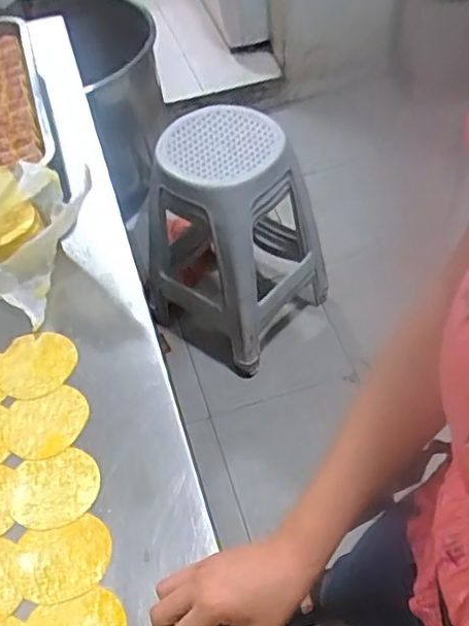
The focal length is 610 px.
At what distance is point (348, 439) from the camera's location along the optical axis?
0.423 m

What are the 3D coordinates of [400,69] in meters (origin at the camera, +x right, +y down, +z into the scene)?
(0.511, -0.707, 2.036)

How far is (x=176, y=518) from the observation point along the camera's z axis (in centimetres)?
51.8

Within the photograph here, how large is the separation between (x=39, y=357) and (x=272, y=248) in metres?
1.027

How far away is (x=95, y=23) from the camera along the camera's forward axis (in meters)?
1.454

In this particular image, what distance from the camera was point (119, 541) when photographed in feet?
1.638

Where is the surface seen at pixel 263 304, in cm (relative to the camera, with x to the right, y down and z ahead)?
(7.0, -0.6, 148.5)

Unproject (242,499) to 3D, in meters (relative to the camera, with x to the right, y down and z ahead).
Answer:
(0.019, 0.455, 1.406)

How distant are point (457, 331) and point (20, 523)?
0.434 m

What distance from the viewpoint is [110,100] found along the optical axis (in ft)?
4.711

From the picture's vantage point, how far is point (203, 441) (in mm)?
1439

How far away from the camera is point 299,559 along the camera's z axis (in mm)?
399

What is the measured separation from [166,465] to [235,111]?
1.032 meters

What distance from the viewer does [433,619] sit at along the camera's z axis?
0.357 metres

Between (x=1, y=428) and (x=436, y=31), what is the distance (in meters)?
1.843

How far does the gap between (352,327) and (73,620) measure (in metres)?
1.302

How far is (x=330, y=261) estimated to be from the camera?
5.617 ft
